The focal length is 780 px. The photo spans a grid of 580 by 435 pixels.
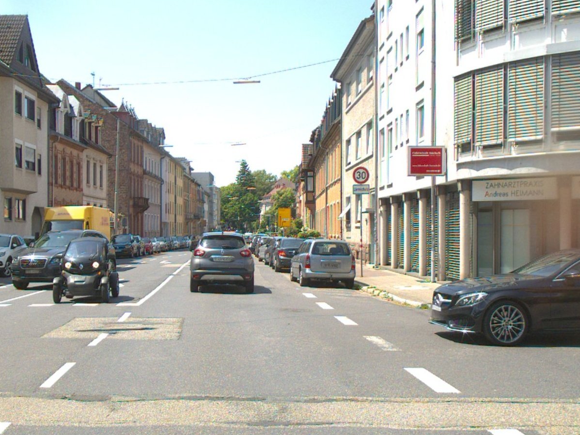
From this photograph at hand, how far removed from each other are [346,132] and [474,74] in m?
23.4

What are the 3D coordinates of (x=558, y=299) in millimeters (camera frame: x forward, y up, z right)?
(11895, -1158, 3949)

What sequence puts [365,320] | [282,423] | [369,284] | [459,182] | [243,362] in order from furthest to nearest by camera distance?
1. [369,284]
2. [459,182]
3. [365,320]
4. [243,362]
5. [282,423]

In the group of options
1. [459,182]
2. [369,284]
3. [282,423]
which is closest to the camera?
[282,423]

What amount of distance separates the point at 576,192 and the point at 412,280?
6.54m

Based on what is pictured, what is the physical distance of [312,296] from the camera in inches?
795

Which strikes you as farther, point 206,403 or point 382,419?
point 206,403

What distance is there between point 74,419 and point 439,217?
18205 mm

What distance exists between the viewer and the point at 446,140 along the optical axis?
74.0ft

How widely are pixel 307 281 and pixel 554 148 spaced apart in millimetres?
8793

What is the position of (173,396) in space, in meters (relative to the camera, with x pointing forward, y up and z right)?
(7.45, -1.64, -1.12)

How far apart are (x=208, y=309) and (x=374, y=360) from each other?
22.4 ft

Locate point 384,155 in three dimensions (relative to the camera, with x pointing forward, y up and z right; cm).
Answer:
(3198, 236, 378)

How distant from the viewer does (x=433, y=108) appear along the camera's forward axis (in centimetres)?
2369

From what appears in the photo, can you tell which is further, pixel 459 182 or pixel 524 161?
pixel 459 182

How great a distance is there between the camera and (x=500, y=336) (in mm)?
11788

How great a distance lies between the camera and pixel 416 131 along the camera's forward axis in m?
26.3

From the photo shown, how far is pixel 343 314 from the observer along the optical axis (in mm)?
15729

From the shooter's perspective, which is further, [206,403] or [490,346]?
[490,346]

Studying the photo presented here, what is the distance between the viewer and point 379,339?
39.9 feet

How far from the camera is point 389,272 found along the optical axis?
29.4 m

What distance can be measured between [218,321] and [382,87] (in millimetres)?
21368

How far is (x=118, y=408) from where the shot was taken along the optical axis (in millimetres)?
6941
